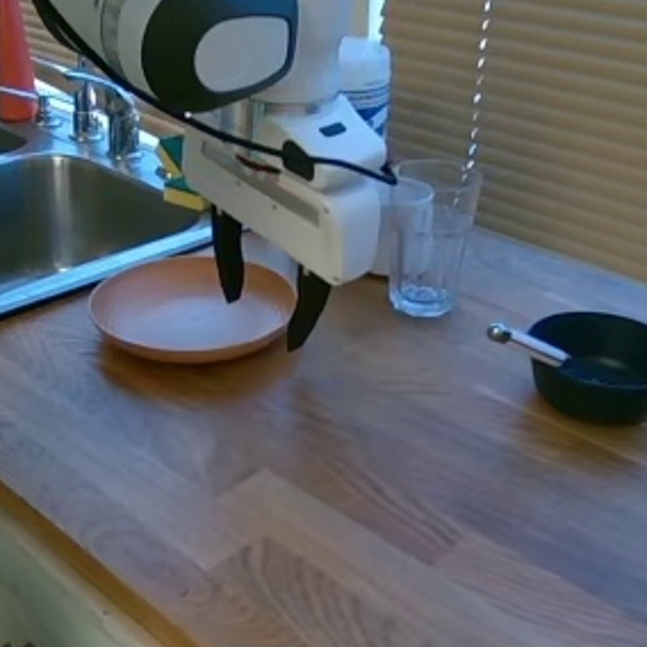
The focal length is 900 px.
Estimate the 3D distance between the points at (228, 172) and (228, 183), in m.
0.010
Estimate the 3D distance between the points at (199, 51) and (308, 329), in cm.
27.5
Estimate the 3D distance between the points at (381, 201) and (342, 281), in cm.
6.3
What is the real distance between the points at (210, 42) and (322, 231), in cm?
17.0
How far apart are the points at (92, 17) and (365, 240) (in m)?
0.235
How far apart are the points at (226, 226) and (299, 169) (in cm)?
14.9
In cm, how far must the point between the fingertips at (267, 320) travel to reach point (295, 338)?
5.2
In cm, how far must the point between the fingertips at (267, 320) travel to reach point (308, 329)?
5.5
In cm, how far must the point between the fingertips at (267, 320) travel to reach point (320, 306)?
7.1
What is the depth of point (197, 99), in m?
0.544
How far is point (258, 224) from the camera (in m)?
0.704
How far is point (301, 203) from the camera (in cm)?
65.7
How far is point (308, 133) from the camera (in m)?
0.615
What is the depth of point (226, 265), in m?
0.777
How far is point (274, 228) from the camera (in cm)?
69.0
